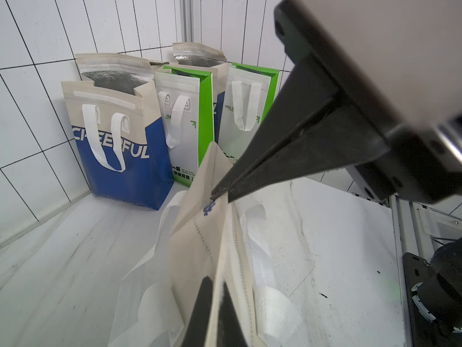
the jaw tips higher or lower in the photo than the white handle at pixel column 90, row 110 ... Lower
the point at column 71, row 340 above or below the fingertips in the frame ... Below
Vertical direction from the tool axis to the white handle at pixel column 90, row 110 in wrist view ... Up
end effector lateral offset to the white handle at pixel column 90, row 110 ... Left 0.23 m
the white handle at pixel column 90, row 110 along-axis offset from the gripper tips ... 0.33 m
